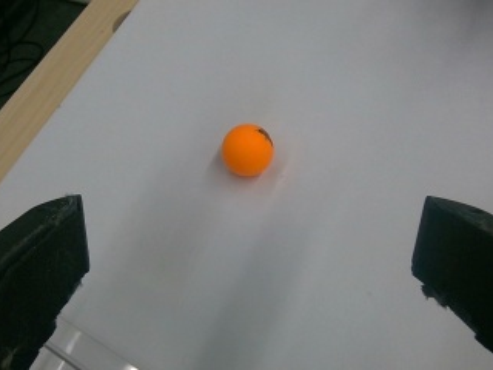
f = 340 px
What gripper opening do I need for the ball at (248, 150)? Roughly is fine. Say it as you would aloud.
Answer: Four centimetres
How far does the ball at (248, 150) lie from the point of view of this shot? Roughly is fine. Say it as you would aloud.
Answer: Twenty-five centimetres
